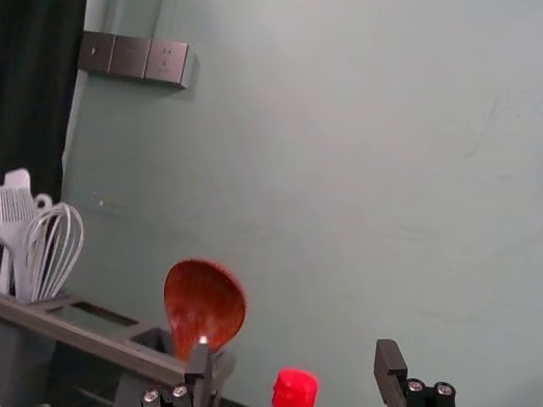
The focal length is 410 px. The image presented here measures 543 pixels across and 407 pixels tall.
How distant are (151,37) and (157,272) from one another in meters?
0.532

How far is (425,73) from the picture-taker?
0.799 m

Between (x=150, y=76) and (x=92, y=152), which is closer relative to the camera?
(x=150, y=76)

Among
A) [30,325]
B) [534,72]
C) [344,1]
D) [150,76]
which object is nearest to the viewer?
[30,325]

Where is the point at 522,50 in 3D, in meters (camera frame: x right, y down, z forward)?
(0.467, -0.285, 0.762)

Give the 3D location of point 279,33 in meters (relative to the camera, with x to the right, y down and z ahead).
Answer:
(0.017, -0.358, 0.859)

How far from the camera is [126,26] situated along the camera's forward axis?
0.934 m

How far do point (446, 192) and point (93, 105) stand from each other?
80.4cm

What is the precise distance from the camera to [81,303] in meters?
0.355

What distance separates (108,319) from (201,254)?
0.545m

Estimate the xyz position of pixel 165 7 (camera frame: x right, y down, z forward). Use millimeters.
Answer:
(-239, -442, 914)

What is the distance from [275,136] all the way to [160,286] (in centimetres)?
41.9

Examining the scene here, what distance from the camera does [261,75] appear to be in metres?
0.869

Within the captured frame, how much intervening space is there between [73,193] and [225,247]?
15.82 inches

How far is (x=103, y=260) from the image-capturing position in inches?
37.11

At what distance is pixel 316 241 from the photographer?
0.841 metres

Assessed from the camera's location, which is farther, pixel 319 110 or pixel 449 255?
pixel 319 110

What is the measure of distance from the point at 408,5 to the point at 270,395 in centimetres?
84.0

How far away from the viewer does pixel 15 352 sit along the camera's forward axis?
0.324 m

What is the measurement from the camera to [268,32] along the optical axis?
2.838ft

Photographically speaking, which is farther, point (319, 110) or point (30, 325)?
point (319, 110)

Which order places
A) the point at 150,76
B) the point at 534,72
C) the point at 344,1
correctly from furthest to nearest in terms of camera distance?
1. the point at 150,76
2. the point at 344,1
3. the point at 534,72

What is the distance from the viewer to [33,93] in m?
0.889
